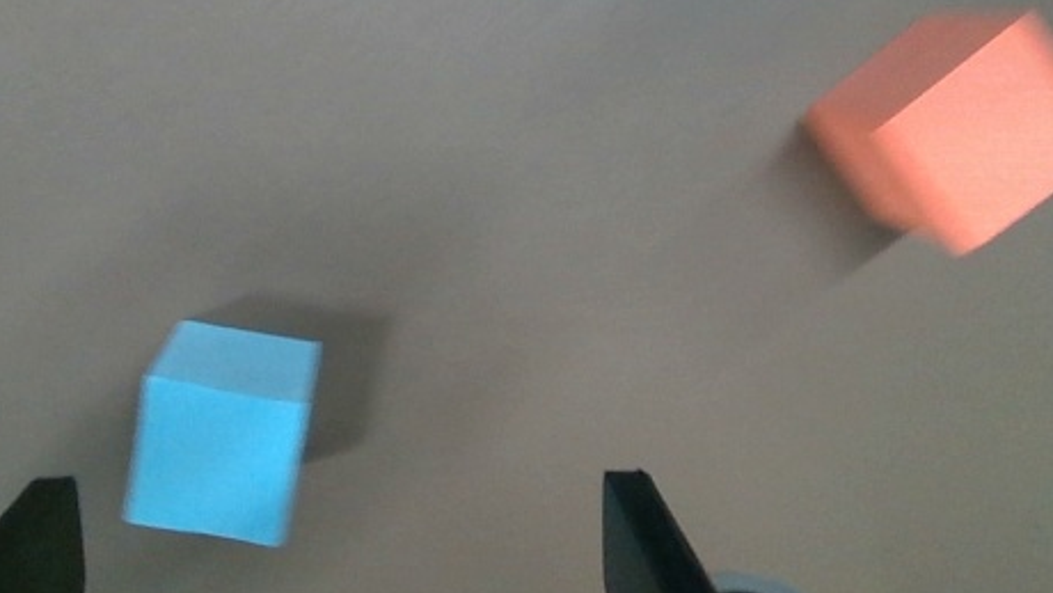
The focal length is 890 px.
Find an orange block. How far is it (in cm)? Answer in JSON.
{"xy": [969, 117], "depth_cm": 30.8}
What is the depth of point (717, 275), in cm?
37.5
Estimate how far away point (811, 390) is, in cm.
38.6
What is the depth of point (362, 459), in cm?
38.6
